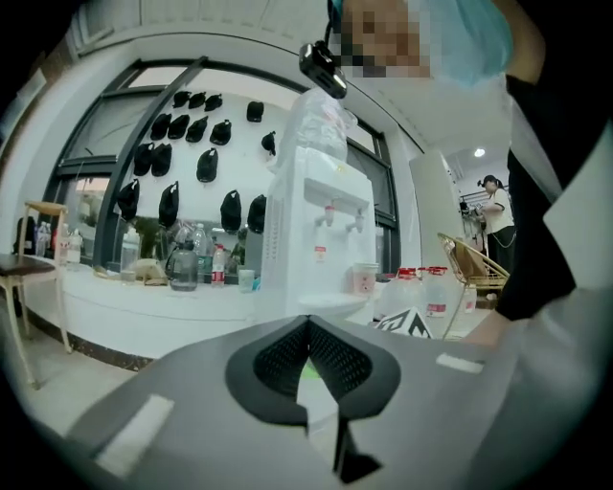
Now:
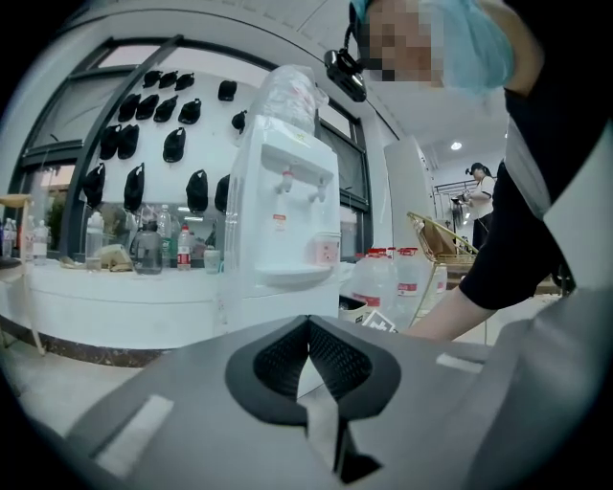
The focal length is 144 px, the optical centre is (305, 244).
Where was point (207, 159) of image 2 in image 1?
[239, 179]
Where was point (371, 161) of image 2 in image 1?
[396, 176]
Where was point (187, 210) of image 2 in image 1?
[221, 230]
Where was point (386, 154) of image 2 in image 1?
[412, 169]
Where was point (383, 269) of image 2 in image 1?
[413, 291]
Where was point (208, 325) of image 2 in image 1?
hidden
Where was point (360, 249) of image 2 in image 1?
[387, 266]
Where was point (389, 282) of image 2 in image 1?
[418, 304]
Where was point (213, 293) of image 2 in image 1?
[246, 312]
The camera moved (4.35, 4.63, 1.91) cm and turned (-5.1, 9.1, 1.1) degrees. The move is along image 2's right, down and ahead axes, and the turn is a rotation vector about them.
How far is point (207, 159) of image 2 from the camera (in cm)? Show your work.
Match in image 1: (239, 179)
Lens distortion: too large to triangulate
Depth by eye: about 73.8 cm
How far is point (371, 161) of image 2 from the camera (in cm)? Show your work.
Match in image 1: (396, 176)
Lens distortion: too large to triangulate
Depth by eye: about 166.7 cm
